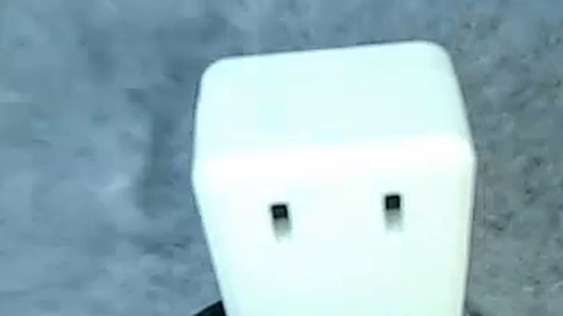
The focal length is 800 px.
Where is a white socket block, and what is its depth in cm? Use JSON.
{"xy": [336, 154], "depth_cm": 8.8}
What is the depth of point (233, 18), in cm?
12.0
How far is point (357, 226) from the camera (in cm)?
9.5
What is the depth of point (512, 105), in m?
0.132
